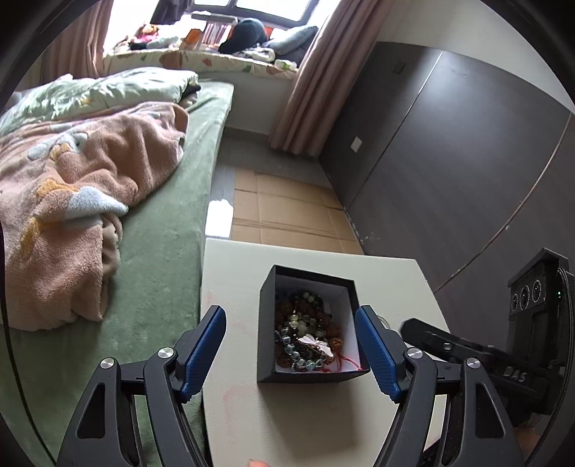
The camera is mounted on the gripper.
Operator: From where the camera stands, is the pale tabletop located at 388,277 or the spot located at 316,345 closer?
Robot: spot located at 316,345
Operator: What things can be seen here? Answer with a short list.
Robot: Bed, blanket, pillow, table, dark box, beads, curtains, window
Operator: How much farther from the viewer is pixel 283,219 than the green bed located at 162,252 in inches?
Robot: 33.4
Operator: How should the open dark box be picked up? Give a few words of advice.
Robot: Keep it level so nothing spills
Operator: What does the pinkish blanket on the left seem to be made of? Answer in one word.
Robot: Fleece
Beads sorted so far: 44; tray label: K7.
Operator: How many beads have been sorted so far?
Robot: So far, 44 beads have been sorted.
